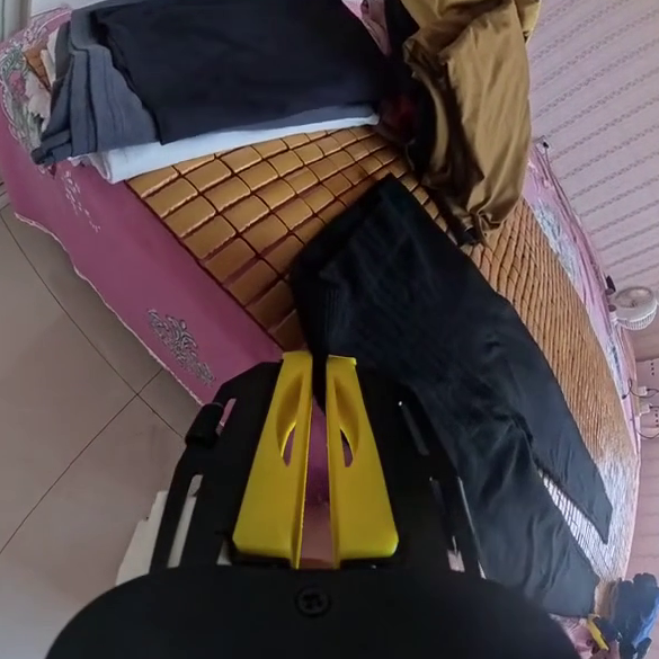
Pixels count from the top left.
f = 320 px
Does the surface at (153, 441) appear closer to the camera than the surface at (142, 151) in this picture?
no

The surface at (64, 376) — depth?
around 50cm

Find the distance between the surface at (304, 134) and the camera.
around 32cm

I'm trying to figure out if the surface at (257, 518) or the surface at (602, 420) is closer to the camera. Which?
the surface at (257, 518)

